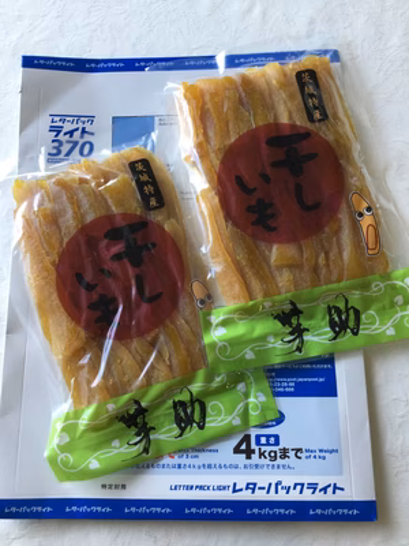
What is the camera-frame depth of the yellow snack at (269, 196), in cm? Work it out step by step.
Edge pixels: (255, 68), (304, 289)
Physical span across the view ≈ 16.2 cm
Apparent span = √((304 - 255)² + (289 - 68)²) = 226 px
Focal length ≈ 490 px
Distance = focal length × physical span / apparent span = 490 × 16.2 / 226 = 35.1 cm
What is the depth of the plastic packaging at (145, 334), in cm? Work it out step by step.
Edge pixels: (77, 164), (168, 454)
Physical span across the view ≈ 20.7 cm
Apparent span = √((168 - 77)² + (454 - 164)²) = 304 px
Distance = focal length × physical span / apparent span = 490 × 20.7 / 304 = 33.4 cm
